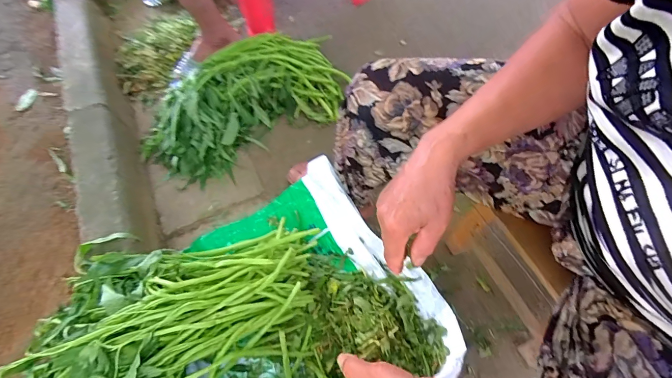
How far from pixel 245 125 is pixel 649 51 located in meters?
0.819

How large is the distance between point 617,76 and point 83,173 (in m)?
0.888

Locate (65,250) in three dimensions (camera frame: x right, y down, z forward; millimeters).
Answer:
(-599, 136, 764)

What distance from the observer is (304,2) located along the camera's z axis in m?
1.155

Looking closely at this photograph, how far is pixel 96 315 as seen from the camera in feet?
1.845

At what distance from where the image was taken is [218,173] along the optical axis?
86.6cm

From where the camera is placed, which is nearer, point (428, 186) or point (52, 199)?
point (428, 186)

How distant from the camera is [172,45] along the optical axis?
40.84 inches

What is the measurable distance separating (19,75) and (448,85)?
123.8 centimetres

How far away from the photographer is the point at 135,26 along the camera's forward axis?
3.723ft

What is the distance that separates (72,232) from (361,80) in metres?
0.763

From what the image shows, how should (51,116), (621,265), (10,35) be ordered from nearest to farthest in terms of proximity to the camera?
(621,265)
(51,116)
(10,35)

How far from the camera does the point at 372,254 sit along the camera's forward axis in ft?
2.280

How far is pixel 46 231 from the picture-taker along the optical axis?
2.579 ft

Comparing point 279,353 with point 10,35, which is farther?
point 10,35

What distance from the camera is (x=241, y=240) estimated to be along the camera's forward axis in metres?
0.775

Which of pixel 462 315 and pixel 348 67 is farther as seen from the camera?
pixel 348 67

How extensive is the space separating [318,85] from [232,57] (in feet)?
0.746

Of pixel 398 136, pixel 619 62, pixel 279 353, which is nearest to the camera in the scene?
pixel 619 62

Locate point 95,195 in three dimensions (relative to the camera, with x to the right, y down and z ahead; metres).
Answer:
(-0.484, 0.013, 0.693)

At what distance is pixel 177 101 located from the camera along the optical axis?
82.0 centimetres

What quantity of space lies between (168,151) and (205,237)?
24.5cm

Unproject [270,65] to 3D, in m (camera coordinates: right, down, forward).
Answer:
(-0.165, -0.308, 0.863)
